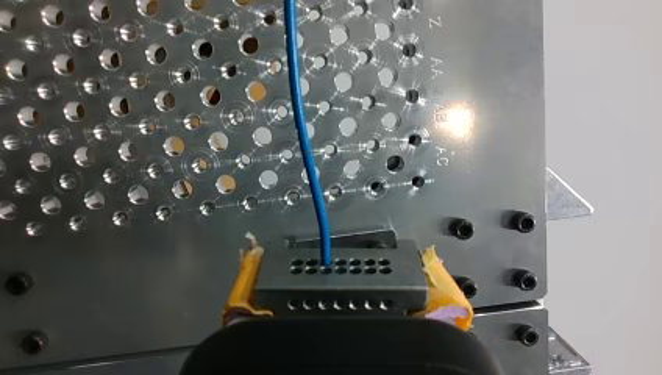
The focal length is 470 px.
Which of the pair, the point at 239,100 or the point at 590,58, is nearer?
the point at 239,100

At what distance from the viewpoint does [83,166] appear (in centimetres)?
21.3

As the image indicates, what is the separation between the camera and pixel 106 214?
218mm

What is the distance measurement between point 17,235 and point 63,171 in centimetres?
3.8

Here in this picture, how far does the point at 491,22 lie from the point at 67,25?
18.4cm

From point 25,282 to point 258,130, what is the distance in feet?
0.426

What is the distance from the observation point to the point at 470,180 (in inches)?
8.87

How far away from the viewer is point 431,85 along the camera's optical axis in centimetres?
21.5

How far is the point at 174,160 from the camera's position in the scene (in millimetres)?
215

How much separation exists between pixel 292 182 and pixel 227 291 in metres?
0.063

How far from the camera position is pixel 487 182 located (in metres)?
0.226

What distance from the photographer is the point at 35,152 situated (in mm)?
211

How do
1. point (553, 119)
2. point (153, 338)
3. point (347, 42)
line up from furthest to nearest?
point (553, 119)
point (153, 338)
point (347, 42)

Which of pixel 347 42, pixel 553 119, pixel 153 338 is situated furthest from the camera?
pixel 553 119

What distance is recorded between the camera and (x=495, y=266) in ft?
0.772

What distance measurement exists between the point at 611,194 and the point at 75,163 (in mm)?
279

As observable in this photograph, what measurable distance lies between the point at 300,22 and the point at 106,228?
129 millimetres

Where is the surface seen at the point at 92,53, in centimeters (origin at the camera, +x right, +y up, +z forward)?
(-10.4, 6.3, 20.4)

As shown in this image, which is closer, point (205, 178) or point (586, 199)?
point (205, 178)

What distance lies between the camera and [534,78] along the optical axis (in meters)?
0.217

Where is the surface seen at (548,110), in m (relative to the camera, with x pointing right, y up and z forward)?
(0.115, 0.048, 0.251)

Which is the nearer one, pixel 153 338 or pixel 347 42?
pixel 347 42

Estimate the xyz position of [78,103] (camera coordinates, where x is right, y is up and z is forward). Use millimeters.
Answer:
(-112, 43, 208)
